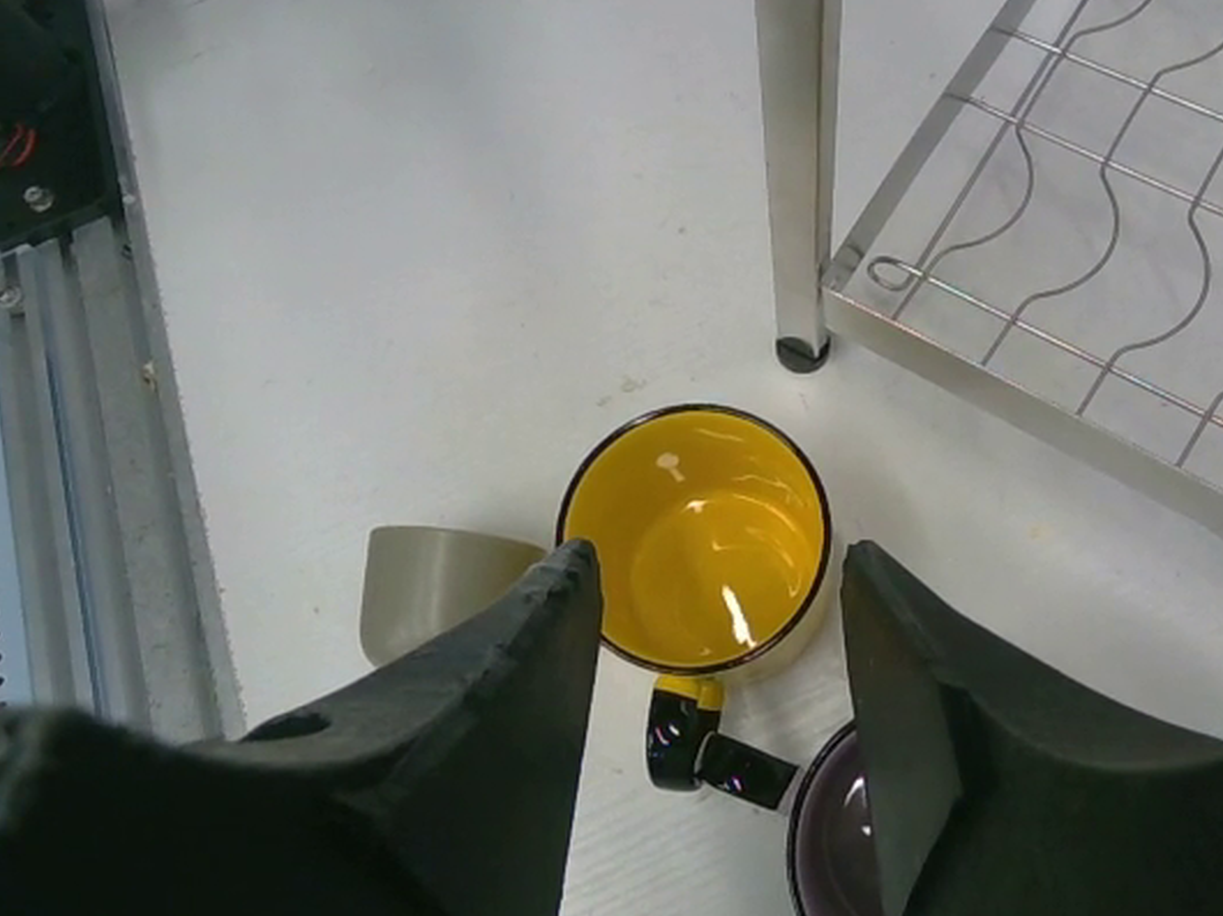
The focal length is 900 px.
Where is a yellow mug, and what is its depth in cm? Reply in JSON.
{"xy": [698, 504], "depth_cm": 36.6}
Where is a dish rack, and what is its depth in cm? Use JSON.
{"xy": [1166, 234], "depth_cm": 39.1}
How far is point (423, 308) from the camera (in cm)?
42.8
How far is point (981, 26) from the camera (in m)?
0.442
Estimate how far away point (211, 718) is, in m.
0.374
